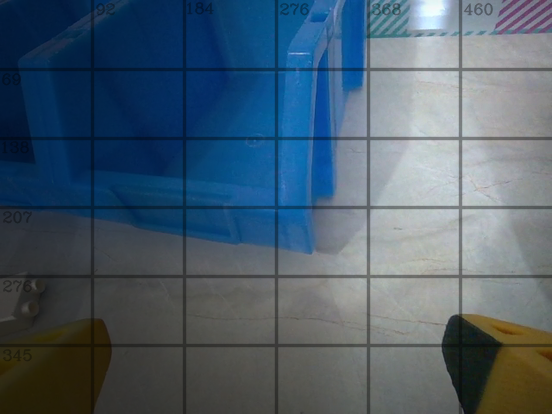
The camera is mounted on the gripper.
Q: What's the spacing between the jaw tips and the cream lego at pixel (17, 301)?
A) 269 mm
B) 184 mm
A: B)
